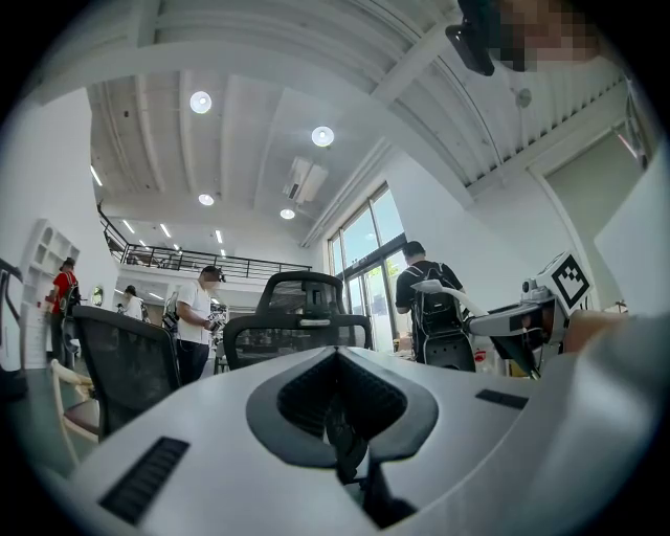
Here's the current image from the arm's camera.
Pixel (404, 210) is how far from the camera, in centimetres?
286.2 centimetres.
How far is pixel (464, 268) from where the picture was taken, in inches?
74.1 inches.
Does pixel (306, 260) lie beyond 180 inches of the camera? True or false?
True.
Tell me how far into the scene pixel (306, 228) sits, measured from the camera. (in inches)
247.2 inches.
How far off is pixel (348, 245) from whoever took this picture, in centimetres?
499.6 centimetres.
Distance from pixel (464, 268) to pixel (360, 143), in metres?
3.593 metres.
